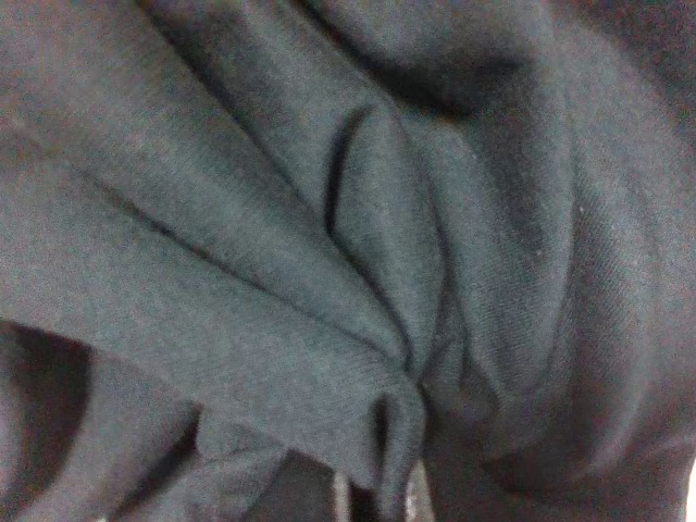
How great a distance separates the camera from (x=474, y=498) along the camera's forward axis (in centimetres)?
8.4

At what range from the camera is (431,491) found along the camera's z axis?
0.095 m

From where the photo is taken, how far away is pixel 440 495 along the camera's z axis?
9.2 centimetres

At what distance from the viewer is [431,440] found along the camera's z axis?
0.099 meters

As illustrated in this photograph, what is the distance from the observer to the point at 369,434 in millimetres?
98

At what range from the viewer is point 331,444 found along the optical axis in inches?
3.78

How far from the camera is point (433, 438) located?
0.100 m

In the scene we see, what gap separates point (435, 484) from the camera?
0.094 metres
